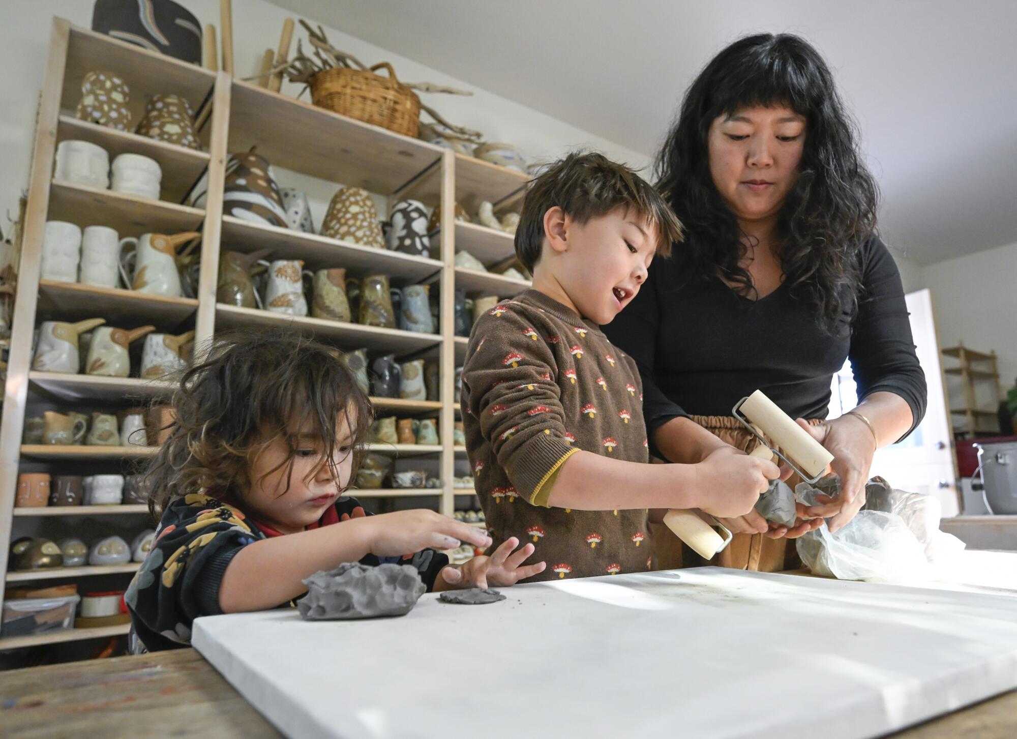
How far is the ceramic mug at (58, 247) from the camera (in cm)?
157.5
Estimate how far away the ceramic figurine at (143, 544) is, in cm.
163.1
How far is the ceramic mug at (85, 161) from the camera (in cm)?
162.4
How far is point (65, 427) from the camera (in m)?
1.530
